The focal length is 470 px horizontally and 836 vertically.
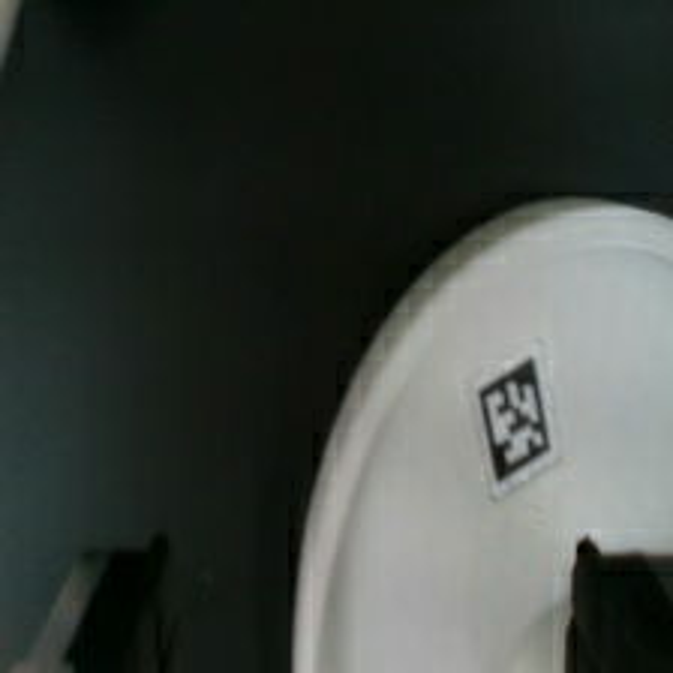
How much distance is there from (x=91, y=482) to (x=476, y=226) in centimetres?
13.7

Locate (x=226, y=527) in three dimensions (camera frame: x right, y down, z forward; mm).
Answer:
(-40, 38, 165)

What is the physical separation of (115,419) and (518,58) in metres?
0.146

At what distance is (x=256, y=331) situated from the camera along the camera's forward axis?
157mm

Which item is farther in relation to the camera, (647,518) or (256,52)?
(647,518)

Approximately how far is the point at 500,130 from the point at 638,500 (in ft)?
0.294

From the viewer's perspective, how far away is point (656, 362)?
0.162 m

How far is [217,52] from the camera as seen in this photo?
146 millimetres

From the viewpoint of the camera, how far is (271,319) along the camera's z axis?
157 millimetres

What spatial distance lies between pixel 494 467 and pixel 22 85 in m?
0.166

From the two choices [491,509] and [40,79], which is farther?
[491,509]

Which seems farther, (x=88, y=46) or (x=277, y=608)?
(x=277, y=608)

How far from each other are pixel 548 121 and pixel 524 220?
0.023 m

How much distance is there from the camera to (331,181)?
0.152 metres

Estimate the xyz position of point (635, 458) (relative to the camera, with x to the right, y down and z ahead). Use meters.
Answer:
(0.103, 0.025, 0.166)

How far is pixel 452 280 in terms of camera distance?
142 mm

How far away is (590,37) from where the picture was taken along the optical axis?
0.494ft

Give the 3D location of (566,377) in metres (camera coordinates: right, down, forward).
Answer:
(0.076, 0.009, 0.161)

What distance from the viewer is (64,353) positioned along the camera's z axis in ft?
0.508

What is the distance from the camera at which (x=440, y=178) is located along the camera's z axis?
0.154 metres

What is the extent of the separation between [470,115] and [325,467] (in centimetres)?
7.9
